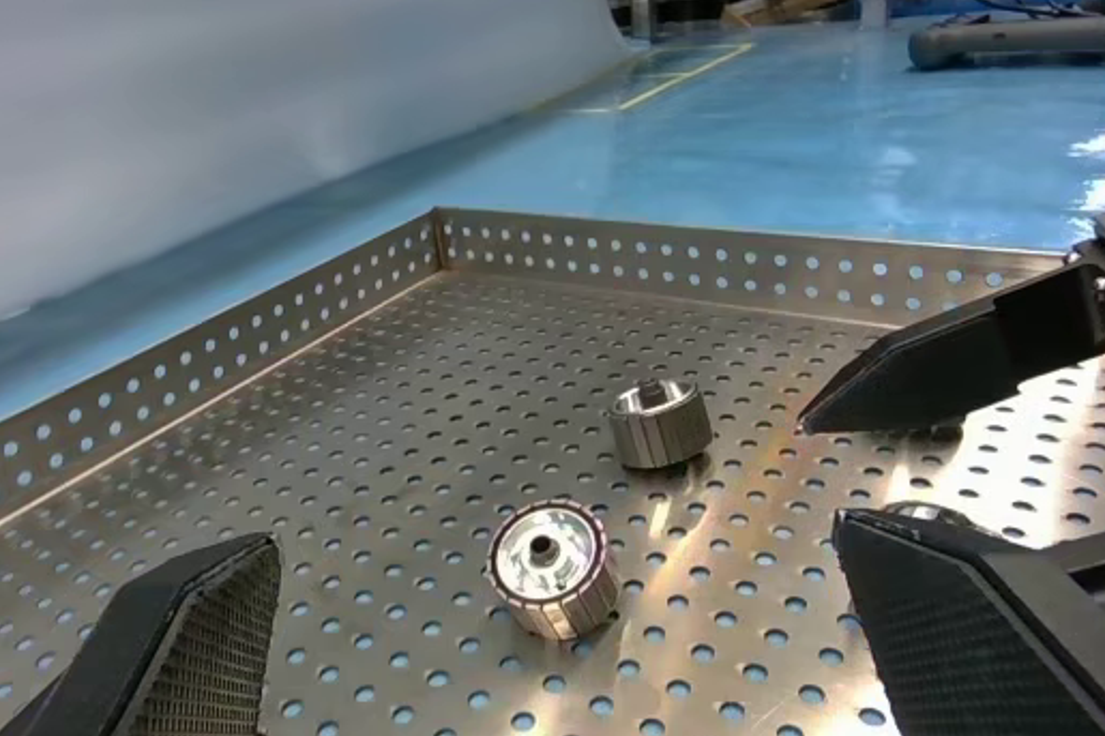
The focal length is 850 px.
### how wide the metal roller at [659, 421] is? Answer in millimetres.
About 33mm

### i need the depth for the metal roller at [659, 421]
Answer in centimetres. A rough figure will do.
About 30cm

